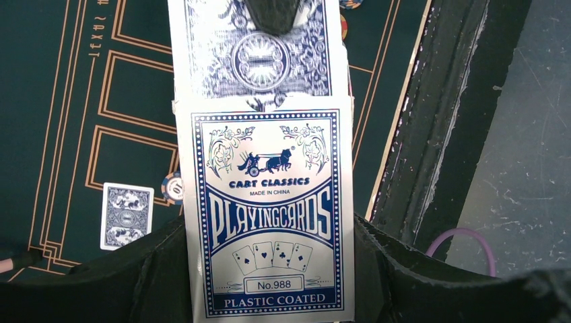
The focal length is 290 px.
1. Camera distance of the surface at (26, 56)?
~0.34 metres
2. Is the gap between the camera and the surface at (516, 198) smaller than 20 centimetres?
no
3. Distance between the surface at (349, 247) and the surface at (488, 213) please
~0.37 metres
